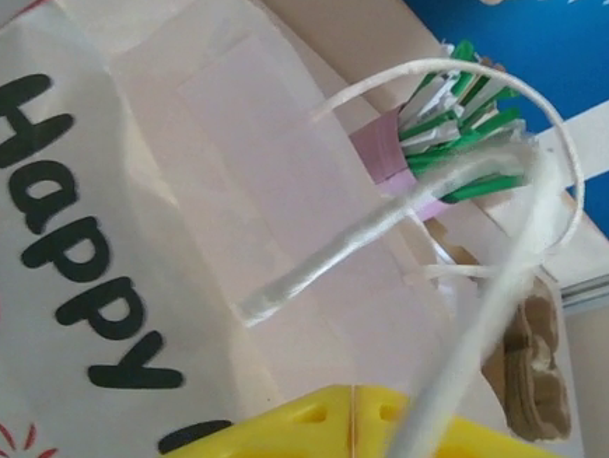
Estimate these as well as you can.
I'd like to know which is nearer the camera: the spot at pixel (508, 397) or the spot at pixel (205, 451).
the spot at pixel (205, 451)

Estimate the distance from the camera to the spot at pixel (543, 276). No need to be exact.
99cm

The spot at pixel (550, 264) is how far from the camera? No need to be exact.
98cm

I'd like the distance from the camera to the spot at pixel (592, 216). No need to be exact.
87cm

From where the camera stands, is the spot at pixel (574, 100) or the spot at pixel (443, 77) closer?
the spot at pixel (443, 77)

